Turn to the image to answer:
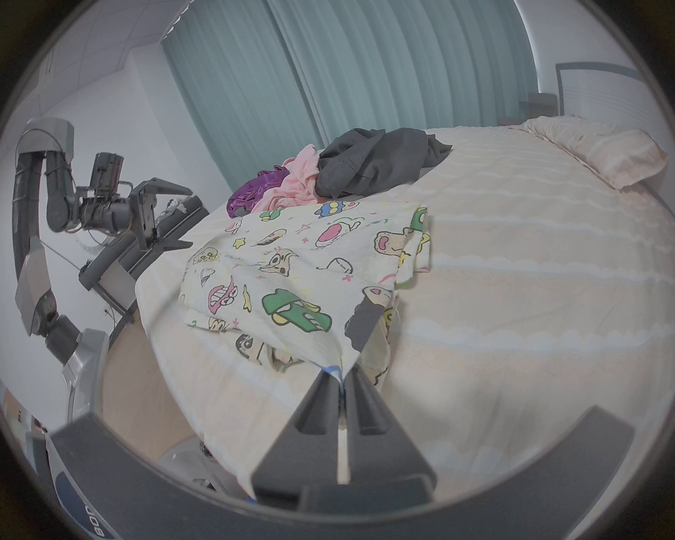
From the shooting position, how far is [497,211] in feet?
0.573

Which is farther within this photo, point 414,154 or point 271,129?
point 271,129

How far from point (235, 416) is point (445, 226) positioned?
0.275m

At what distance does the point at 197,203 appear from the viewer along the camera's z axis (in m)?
1.782

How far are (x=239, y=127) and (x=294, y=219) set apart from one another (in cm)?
216.7

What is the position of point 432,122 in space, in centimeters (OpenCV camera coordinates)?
(69.9, -108.6, 100.4)

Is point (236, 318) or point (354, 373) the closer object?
point (354, 373)

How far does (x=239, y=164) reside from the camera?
1.850m

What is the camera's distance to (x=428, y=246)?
0.524 ft

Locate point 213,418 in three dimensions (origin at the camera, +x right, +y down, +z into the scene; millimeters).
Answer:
(-104, 124, 108)

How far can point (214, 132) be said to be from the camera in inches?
62.42

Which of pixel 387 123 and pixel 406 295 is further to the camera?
pixel 387 123

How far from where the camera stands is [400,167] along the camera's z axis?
0.289 metres

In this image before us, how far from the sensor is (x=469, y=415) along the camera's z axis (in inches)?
2.76

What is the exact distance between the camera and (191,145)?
61.22 inches

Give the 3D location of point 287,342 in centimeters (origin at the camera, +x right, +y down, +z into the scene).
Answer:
(-2.8, 4.0, 9.5)

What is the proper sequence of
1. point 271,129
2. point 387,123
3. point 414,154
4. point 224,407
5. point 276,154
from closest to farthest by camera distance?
point 224,407 < point 414,154 < point 387,123 < point 271,129 < point 276,154

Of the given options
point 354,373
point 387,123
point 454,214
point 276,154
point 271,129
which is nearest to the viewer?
point 354,373

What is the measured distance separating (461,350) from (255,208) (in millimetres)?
408

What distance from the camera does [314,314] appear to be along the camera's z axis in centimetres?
11.1

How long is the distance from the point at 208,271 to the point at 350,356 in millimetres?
203

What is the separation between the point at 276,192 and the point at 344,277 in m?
0.343

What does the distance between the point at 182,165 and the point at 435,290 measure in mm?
2667
